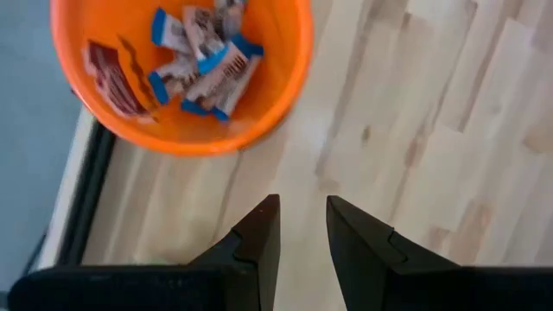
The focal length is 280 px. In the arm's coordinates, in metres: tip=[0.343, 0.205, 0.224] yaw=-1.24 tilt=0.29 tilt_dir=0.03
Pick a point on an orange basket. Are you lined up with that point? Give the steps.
Orange basket: pixel (110, 24)
Going straight down, the gripper lands at: (271, 161)
Gap right in the image ≈ -0.131 m
Gap up in the image ≈ 0.116 m
Image right, in the arm's axes = (cos(yaw), sin(yaw)) = (cos(-1.24), sin(-1.24)) = (0.325, -0.946)
Image up, in the arm's axes = (-sin(yaw), cos(yaw)) = (0.946, 0.325)
Move = gap right · image right + gap up · image up = -0.131 · (0.325, -0.946) + 0.116 · (0.946, 0.325) = (0.067, 0.162) m
New position = tip + move = (0.343, 0.205) + (0.067, 0.162) = (0.410, 0.367) m
Distance to move = √(0.067² + 0.162²) = 0.175 m
Lined up (within 0.02 m)? 0.175 ≥ 0.02, so no
